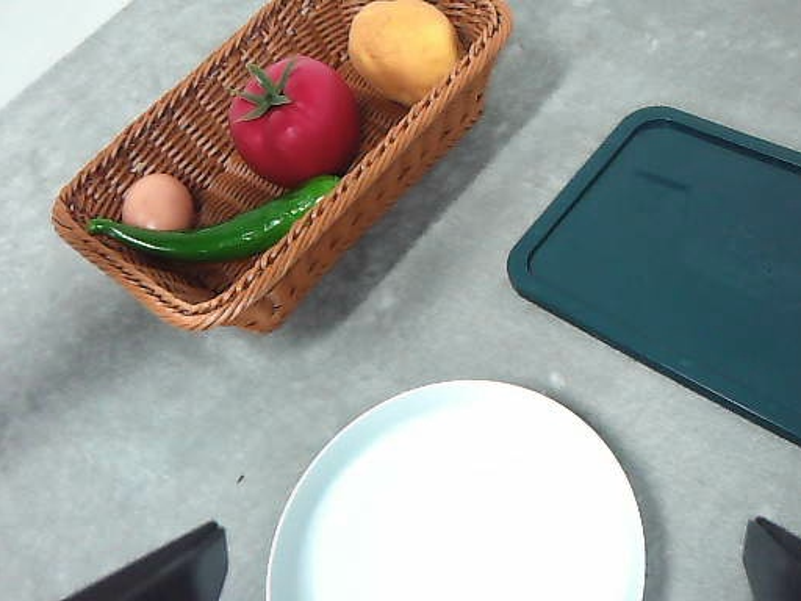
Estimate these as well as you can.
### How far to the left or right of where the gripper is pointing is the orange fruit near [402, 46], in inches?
left by 2.1

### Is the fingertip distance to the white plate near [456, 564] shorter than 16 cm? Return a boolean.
false

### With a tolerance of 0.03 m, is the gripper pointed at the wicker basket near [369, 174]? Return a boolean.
false

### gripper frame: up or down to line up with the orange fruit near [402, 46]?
up

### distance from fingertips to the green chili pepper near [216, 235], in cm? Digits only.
38.9

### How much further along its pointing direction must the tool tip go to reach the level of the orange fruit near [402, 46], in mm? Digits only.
394

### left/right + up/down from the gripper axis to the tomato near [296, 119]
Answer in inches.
left by 4.6 / up by 2.4

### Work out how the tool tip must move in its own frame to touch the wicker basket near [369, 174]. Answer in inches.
left by 2.6 / up by 1.2 / forward by 12.6

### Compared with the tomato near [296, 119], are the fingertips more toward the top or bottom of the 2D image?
bottom

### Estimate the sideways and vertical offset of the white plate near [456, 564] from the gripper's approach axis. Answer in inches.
left by 0.6 / down by 5.6

